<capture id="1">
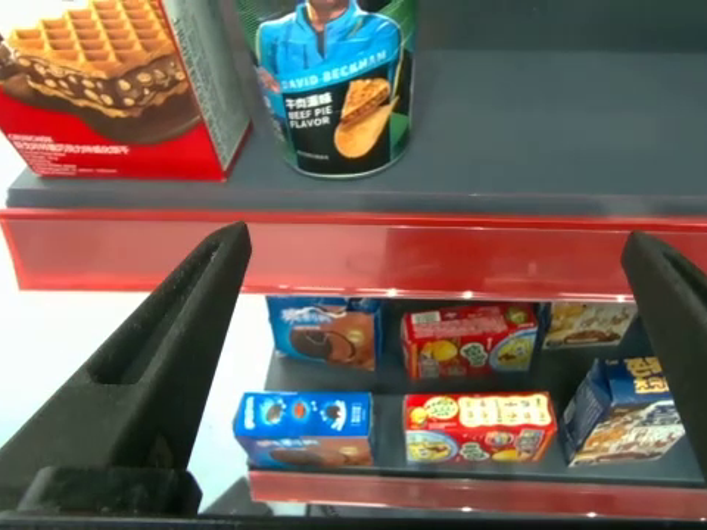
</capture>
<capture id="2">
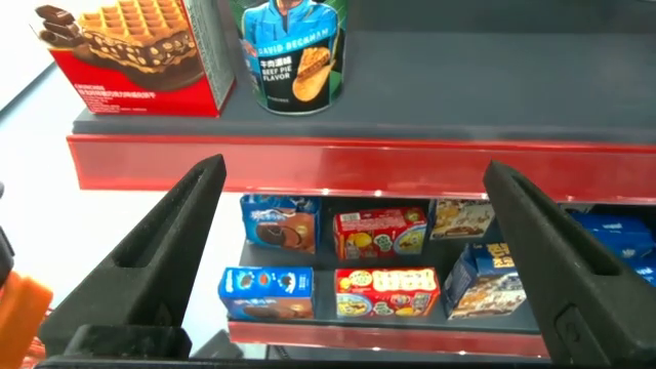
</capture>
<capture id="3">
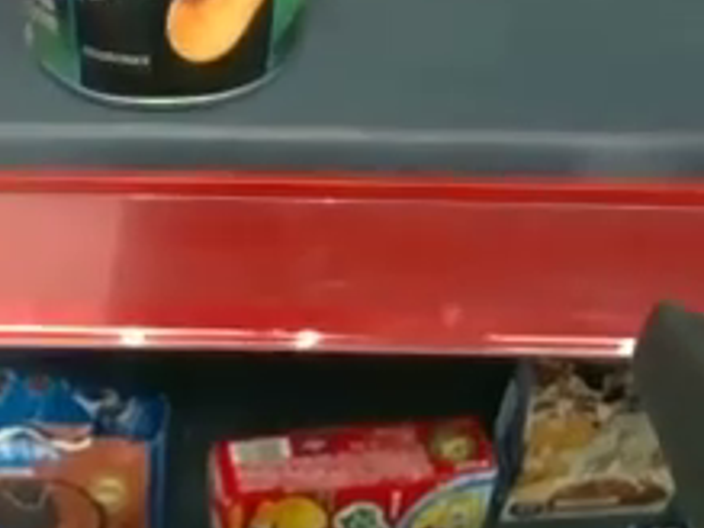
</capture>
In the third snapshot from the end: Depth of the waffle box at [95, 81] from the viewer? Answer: I'd estimate 19.2 centimetres.
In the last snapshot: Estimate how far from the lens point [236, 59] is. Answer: 23.3 centimetres.
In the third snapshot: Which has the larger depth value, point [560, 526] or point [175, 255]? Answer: Point [560, 526] is deeper.
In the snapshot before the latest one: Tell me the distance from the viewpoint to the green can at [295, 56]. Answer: Maybe 19.4 centimetres.
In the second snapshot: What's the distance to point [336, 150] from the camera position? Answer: Looks like 21.5 centimetres.
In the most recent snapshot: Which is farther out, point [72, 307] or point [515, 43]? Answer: Point [515, 43] is deeper.
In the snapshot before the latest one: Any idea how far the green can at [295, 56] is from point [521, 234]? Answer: About 15.0 centimetres, straight-line.
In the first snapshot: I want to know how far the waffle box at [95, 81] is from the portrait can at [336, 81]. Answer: 9.2 centimetres or so.
